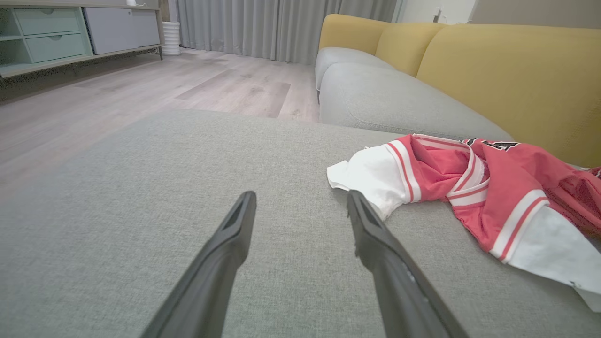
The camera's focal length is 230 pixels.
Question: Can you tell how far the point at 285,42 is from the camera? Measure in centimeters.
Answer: 333 centimeters.

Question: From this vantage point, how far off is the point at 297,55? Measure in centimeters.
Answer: 341 centimeters.

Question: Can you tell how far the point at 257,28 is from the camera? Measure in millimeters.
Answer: 3239 millimeters.

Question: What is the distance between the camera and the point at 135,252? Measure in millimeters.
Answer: 185 millimeters.

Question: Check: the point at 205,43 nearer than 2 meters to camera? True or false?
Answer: False.

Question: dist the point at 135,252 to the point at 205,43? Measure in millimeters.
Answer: 4044 millimeters.

